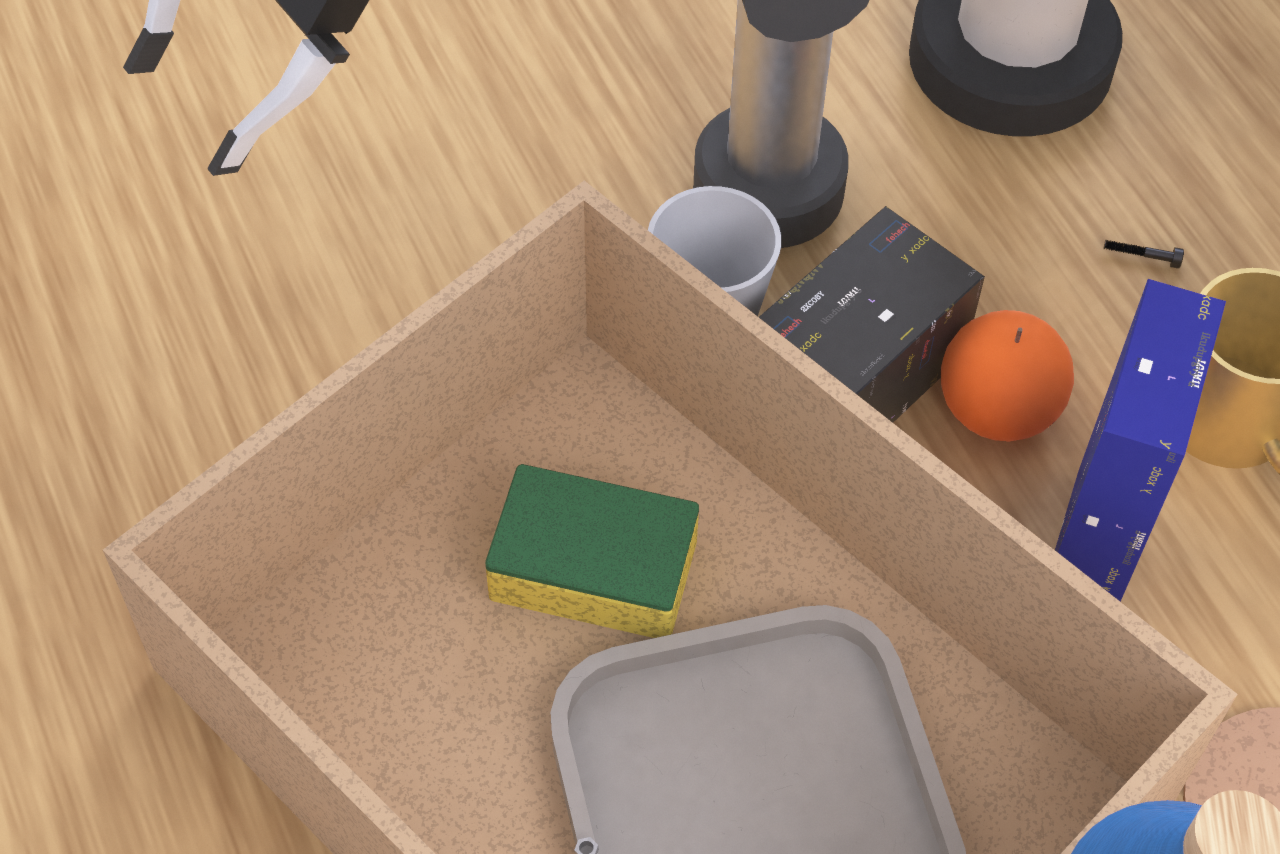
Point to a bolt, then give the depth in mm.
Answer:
(1148, 252), 1155 mm

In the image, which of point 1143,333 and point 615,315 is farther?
point 615,315

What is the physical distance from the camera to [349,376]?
38.16 inches

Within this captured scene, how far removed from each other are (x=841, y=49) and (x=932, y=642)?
40.1 cm

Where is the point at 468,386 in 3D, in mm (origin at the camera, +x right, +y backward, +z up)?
(-88, -1060, 21)

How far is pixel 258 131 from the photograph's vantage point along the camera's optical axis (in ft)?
3.30

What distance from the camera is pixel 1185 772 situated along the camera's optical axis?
0.93m

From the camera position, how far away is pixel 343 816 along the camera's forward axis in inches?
35.04

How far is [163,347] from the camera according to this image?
1.12 metres

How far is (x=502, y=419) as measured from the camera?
1.10m

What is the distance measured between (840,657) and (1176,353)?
0.23 meters

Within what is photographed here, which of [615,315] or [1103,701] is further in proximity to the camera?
[615,315]

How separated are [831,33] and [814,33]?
3.9 centimetres

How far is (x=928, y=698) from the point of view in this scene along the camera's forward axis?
101.1 centimetres

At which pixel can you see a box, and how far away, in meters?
[1140,434], 0.897 meters

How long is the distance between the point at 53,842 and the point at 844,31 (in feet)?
2.15

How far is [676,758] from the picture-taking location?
989mm

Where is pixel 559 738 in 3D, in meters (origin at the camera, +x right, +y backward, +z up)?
(-0.038, -0.978, -0.148)

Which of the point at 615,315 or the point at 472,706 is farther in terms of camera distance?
the point at 615,315
